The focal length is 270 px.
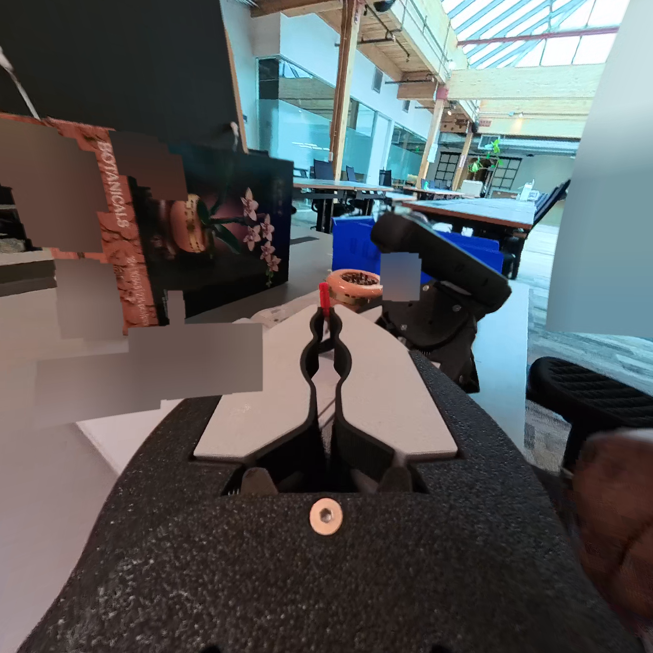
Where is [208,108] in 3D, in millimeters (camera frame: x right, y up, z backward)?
(-174, 323, -406)

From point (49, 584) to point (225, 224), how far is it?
33.0 centimetres

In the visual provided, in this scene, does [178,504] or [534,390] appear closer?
[178,504]

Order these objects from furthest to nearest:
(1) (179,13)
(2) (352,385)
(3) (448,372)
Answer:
(1) (179,13) → (3) (448,372) → (2) (352,385)

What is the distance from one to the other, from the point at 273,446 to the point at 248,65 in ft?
19.818

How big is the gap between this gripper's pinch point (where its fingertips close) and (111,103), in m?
0.388

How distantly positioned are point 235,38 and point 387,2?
2.197 metres

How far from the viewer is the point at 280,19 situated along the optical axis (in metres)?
3.981

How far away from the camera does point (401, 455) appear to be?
0.064 metres

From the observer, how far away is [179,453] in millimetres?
64

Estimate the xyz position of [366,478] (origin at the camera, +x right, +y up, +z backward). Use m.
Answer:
(0.028, -0.105, -0.190)

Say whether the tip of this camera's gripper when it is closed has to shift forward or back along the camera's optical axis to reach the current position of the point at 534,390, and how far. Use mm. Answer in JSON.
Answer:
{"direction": "forward", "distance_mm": 250}

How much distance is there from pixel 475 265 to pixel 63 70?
1.449 feet

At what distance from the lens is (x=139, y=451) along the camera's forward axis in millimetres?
65

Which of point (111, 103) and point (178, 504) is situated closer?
point (178, 504)

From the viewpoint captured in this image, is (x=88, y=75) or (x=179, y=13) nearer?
(x=88, y=75)

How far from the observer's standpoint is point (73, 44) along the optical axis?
0.283 m

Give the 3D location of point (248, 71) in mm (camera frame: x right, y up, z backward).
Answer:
(-1236, 4015, -4321)

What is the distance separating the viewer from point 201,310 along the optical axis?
36.2 cm

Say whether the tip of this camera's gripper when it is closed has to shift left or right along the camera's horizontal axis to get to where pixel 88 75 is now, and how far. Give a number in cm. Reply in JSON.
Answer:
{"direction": "left", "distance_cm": 25.7}

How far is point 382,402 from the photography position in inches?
3.02

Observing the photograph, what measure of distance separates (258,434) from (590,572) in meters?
0.179

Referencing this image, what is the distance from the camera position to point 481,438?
0.067 metres

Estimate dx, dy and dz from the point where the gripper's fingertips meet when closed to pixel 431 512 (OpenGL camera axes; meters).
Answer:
(0.019, -0.043, 0.094)

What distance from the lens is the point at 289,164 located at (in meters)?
0.403

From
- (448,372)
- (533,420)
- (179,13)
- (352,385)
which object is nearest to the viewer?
(352,385)

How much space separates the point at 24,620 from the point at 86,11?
502 mm
